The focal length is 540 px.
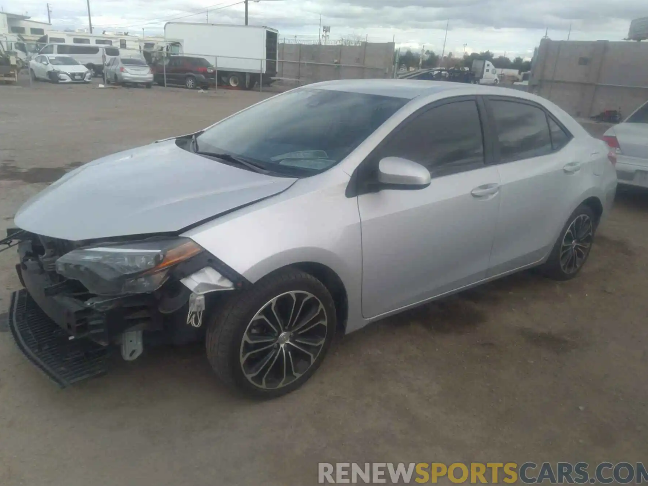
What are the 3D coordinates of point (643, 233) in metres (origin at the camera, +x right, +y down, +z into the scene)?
(3.75, -0.11, 6.37)

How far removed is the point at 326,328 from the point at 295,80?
36.4m

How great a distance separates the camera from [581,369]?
11.5ft

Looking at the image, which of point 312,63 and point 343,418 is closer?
point 343,418

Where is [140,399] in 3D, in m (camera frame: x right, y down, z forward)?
(-0.99, 0.84, 2.94)

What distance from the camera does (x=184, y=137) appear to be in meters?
4.30

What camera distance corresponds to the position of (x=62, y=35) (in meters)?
35.6

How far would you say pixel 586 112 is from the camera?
65.2 ft

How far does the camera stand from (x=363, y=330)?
381 centimetres

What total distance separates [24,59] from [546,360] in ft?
128

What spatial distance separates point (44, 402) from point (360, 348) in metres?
1.85

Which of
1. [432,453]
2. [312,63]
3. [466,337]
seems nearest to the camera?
[432,453]

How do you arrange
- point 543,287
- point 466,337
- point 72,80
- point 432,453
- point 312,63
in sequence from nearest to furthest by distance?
point 432,453, point 466,337, point 543,287, point 72,80, point 312,63

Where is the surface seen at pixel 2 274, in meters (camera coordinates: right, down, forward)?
(-2.54, 0.25, 4.32)

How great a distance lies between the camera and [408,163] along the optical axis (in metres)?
3.07

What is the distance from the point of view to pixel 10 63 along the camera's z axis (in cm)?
2405

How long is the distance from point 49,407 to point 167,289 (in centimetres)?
96

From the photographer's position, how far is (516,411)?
3.03 m

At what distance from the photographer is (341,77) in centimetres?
3436

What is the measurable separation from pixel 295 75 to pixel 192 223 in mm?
37550

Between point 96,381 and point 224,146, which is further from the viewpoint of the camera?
point 224,146

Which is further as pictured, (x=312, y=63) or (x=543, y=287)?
(x=312, y=63)

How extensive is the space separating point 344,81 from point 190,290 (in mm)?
2420
